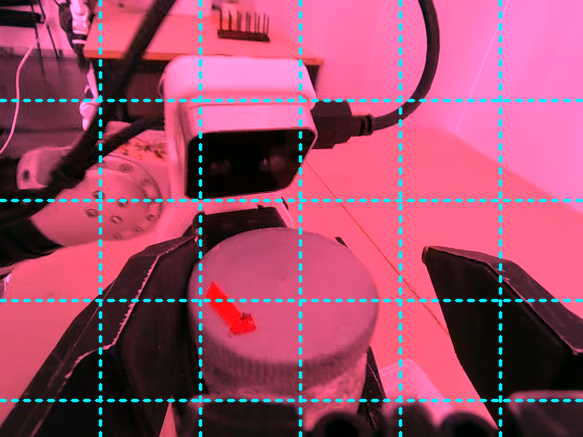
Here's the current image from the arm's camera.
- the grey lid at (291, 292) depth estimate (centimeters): 8.5
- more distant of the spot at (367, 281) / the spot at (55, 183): spot at (55, 183)
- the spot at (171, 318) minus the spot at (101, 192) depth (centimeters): -10.9
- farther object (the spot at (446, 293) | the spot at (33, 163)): spot at (33, 163)
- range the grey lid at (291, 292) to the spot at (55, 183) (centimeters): 10.7
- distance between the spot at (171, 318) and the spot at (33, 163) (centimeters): 16.3
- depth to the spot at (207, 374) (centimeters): 8.1
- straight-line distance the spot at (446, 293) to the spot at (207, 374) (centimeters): 6.1
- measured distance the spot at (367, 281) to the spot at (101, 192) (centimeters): 15.1
